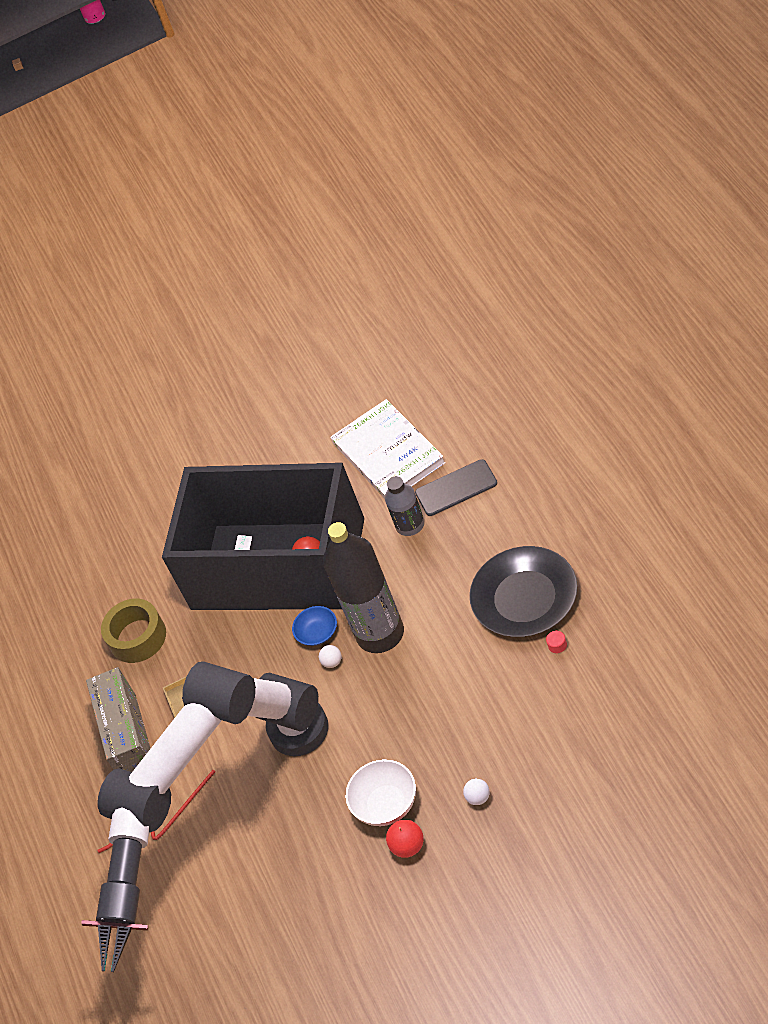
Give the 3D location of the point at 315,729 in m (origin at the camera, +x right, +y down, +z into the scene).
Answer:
(-0.116, 0.368, 3.233)

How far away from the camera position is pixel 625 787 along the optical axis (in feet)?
10.089

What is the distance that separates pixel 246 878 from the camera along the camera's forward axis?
123.34 inches

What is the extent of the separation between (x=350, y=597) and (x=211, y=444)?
0.648 m

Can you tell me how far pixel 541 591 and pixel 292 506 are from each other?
497 mm

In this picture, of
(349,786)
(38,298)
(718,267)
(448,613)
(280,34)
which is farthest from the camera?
(280,34)

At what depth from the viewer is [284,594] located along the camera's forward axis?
3.399m

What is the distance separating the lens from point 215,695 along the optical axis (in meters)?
2.950

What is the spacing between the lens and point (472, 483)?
3.505 m

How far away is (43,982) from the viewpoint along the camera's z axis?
3.104 m

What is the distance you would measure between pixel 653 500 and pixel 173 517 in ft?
2.809

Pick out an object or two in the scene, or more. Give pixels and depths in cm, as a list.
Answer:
- book (387, 448): 358.3 cm
- bottle (403, 507): 340.9 cm

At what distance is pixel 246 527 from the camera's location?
357.1 cm

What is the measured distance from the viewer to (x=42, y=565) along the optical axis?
3633 mm

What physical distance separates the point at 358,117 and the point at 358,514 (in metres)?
1.123

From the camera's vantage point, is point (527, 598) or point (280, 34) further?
point (280, 34)

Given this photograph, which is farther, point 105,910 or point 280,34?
point 280,34

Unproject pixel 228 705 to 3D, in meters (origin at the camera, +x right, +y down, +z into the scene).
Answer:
(-0.240, 0.298, 2.940)
